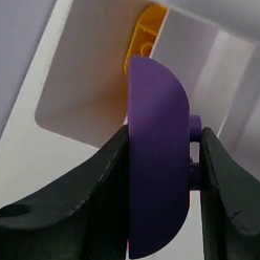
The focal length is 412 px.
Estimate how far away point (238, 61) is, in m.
0.33
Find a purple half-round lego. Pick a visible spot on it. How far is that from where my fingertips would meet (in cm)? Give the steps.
Where the fingertips would meet: pixel (168, 134), depth ≈ 14.9 cm
Purple half-round lego: pixel (154, 177), depth ≈ 12.6 cm
Forward = object depth − fingertip depth = 12.6 − 14.9 = -2.3 cm
Right of the fingertips ≈ -0.3 cm
Down from the fingertips ≈ 1.1 cm
Distance = √(forward² + right² + down²) = √((-2.3)² + (-0.3)² + 1.1²) = 2.6 cm
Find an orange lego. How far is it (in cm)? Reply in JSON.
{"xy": [147, 32], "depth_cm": 29.7}
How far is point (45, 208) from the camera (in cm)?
7.6
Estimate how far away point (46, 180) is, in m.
0.40
